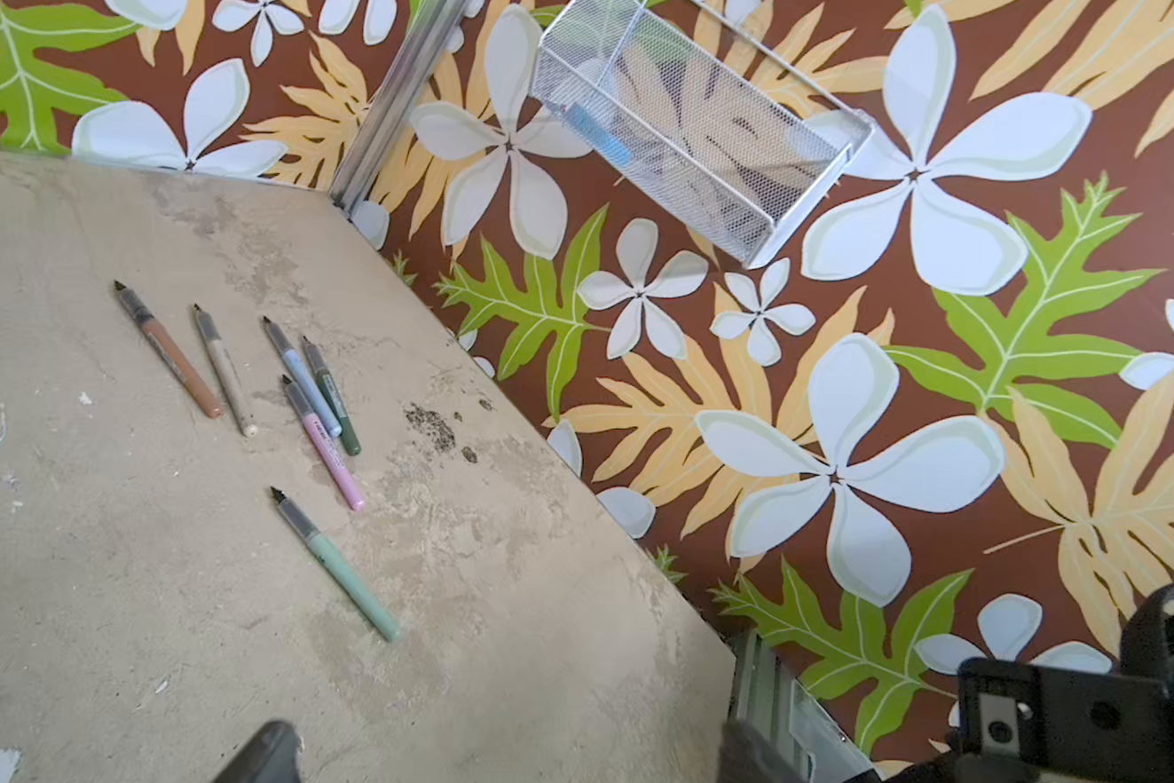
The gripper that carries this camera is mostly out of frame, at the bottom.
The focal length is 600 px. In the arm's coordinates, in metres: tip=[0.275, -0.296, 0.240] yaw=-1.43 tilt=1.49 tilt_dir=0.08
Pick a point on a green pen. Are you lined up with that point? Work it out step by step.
Green pen: at (301, 524)
Going straight down, the gripper lands: below the picture
Gap right in the picture ~ -0.008 m
Gap up in the picture ~ 0.242 m
Picture right, in the arm's axes = (cos(yaw), sin(yaw)) = (cos(-1.43), sin(-1.43)) = (0.140, -0.990)
Picture up, in the arm's axes = (-sin(yaw), cos(yaw)) = (0.990, 0.140)
Move = gap right * picture right + gap up * picture up = -0.008 * (0.140, -0.990) + 0.242 * (0.990, 0.140) = (0.238, 0.042) m
Goal = tip + move = (0.275, -0.296) + (0.238, 0.042) = (0.513, -0.254) m
Distance to move = sqrt(0.238**2 + 0.042**2) = 0.242 m
Lined up (within 0.02 m)? 0.242 >= 0.02, so no
